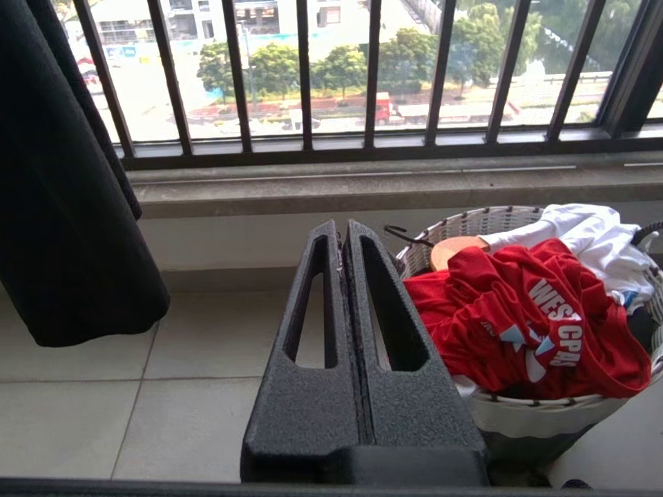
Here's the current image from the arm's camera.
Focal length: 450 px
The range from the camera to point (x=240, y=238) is 96.4 cm.
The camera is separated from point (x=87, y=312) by 33.4 cm.
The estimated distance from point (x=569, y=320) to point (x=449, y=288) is 13.2 cm.
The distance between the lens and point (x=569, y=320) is 50.4 cm.
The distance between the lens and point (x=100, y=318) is 34.1 cm.
